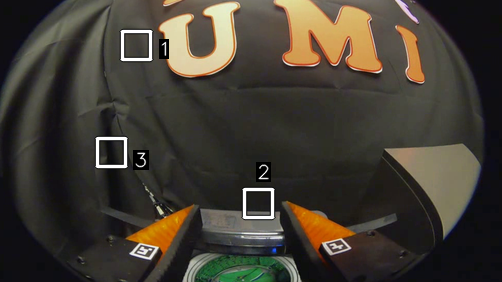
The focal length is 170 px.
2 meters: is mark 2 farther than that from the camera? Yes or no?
No.

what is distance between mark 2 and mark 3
0.710 meters.

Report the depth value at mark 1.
0.441 meters.

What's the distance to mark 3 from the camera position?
0.496 meters.

